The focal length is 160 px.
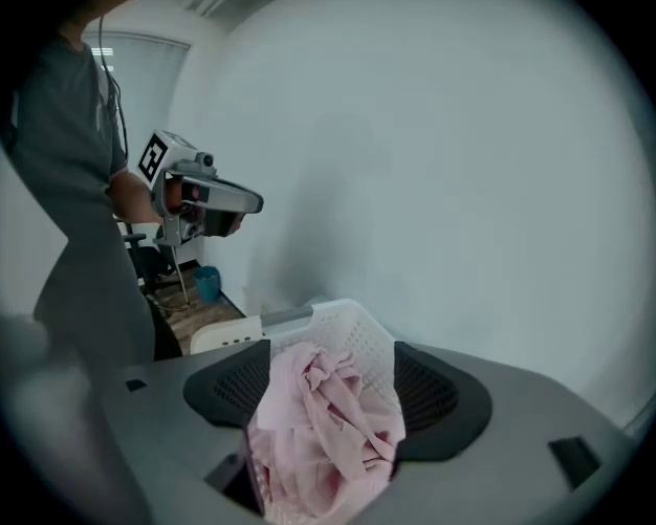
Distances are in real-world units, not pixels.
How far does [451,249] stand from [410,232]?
13.5 cm

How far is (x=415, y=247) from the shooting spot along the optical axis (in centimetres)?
45.4

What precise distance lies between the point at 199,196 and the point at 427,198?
1.703 ft

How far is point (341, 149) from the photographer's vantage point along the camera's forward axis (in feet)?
1.577

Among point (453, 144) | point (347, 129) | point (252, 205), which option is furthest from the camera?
point (347, 129)

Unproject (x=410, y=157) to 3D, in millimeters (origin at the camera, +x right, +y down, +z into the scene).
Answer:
(243, -311, 388)

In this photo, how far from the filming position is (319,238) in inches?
24.52

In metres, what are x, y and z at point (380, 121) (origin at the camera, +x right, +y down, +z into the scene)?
(0.168, -0.449, 0.390)

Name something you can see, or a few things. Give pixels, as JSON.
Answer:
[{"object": "basket", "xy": [352, 325]}, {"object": "laundry", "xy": [321, 434]}]

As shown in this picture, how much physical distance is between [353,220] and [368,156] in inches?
8.59

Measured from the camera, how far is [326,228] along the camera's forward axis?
0.596m

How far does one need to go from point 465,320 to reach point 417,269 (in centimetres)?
24.8

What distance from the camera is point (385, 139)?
0.405 meters

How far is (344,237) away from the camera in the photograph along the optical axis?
569 millimetres

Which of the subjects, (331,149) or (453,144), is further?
(331,149)

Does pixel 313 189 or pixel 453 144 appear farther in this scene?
pixel 313 189

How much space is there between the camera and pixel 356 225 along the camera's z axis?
1.752 ft

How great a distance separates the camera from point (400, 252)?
0.482 m
